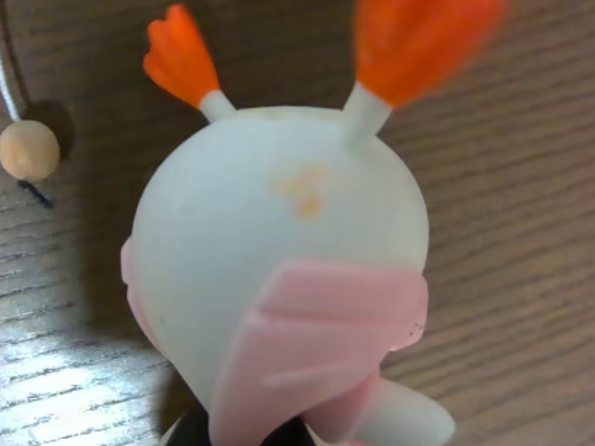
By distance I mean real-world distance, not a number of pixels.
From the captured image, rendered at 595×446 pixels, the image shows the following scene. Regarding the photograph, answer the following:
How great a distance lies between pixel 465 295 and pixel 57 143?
10.6cm

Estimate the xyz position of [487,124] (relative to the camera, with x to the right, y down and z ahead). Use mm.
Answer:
(45, -24, 120)

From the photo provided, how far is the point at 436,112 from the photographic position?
116 mm

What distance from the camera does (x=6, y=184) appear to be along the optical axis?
0.09 metres

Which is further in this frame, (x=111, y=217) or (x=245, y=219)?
(x=111, y=217)

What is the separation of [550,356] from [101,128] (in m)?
0.13

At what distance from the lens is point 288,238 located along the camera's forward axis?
0.250 ft

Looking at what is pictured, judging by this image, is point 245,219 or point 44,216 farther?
point 44,216

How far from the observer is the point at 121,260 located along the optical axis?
100 mm

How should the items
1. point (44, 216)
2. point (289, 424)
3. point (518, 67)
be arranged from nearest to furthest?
1. point (289, 424)
2. point (44, 216)
3. point (518, 67)

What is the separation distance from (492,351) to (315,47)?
92 millimetres

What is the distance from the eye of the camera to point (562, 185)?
129mm

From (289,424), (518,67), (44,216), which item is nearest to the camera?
(289,424)

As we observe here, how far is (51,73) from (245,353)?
6.9 cm

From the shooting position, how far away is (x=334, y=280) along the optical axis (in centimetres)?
7.7

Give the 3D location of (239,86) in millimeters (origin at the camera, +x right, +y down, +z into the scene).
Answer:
(-13, -30, 103)

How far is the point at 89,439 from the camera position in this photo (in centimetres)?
10.8

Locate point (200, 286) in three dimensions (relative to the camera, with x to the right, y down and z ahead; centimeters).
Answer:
(-1.6, 1.0, 7.5)

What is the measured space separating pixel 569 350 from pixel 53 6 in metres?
0.15

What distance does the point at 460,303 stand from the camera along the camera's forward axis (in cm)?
12.8

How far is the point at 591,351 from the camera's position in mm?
142

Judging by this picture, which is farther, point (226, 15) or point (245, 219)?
point (226, 15)

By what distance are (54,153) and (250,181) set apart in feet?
0.14
